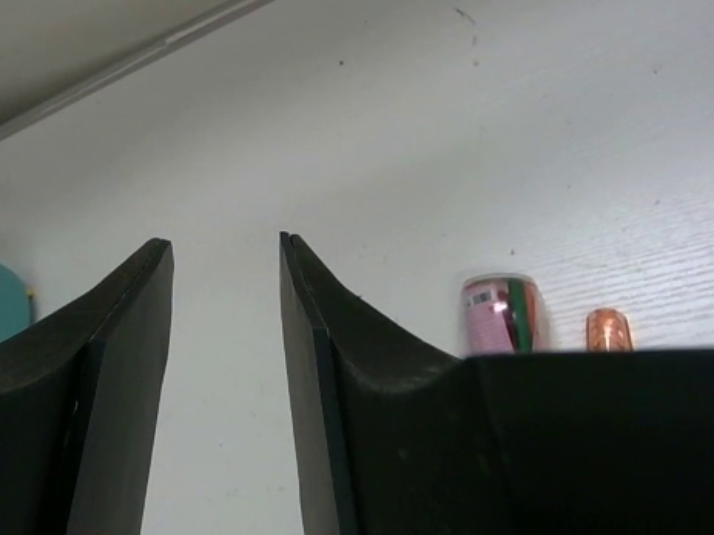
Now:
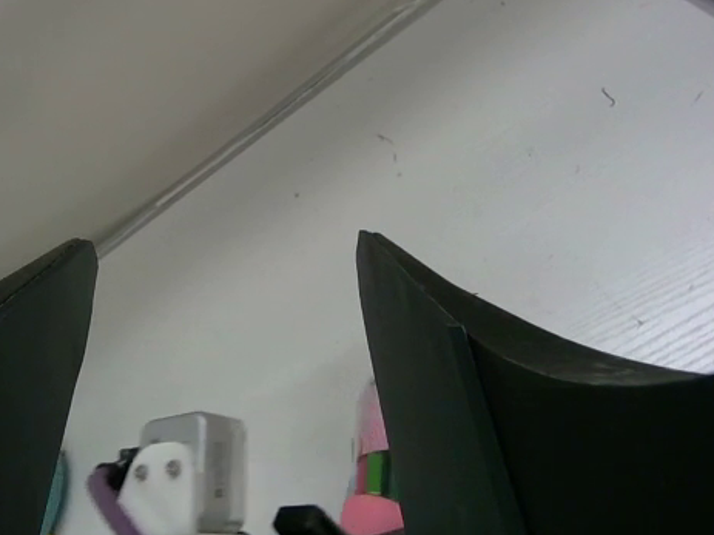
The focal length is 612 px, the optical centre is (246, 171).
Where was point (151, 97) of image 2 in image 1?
out of view
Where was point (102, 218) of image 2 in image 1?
[101, 46]
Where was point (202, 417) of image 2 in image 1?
moved
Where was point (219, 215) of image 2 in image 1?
[241, 68]
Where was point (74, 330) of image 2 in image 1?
on the gripper
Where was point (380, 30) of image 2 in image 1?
out of view
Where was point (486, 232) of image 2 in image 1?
[576, 155]
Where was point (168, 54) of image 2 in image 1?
out of view
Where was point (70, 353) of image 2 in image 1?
on the gripper
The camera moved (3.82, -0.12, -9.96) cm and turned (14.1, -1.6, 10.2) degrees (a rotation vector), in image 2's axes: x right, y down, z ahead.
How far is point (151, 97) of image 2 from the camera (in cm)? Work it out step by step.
Match in image 1: out of view, so can't triangulate
Depth by eye ~ 70.2 cm
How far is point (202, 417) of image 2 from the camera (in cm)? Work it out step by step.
Match in image 1: it moved, so can't triangulate
Depth by eye ~ 23.6 cm
